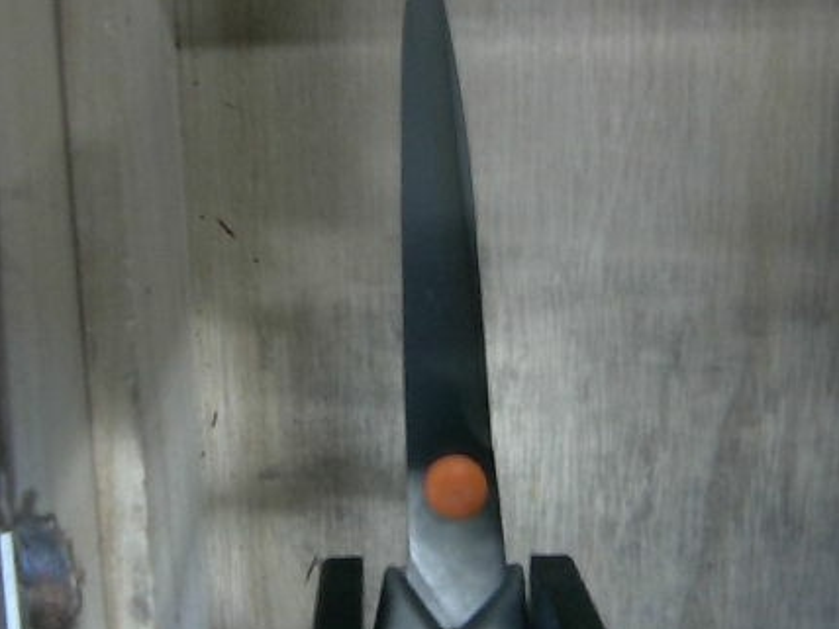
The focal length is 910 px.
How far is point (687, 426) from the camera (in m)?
0.20
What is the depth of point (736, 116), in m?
0.19
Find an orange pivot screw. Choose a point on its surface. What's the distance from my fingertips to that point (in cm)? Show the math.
Where the fingertips would meet: at (446, 609), depth ≈ 16.0 cm
Orange pivot screw: at (453, 486), depth ≈ 14.6 cm
Forward = object depth − fingertip depth = 14.6 − 16.0 = -1.4 cm
Right of the fingertips ≈ 0.0 cm
Down from the fingertips ≈ -2.5 cm
Total distance = √(forward² + right² + down²) = √((-1.4)² + 0.0² + (-2.5)²) = 2.9 cm
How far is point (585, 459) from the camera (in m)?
0.20
